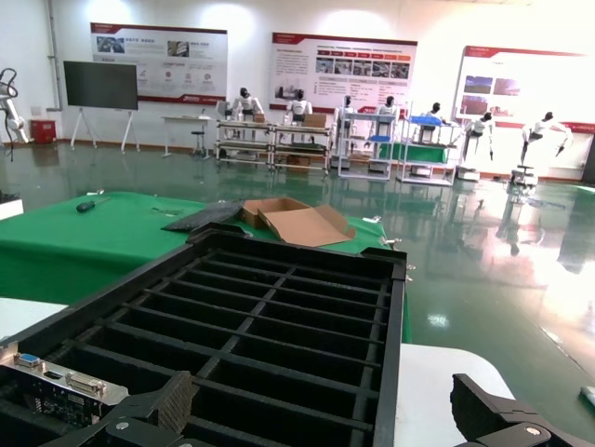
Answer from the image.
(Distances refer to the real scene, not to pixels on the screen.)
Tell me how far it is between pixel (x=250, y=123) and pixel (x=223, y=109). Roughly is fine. Around 2 ft
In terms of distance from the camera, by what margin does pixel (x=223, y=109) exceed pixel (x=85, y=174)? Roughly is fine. Around 5 ft
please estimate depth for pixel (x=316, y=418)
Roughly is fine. Around 1 ft
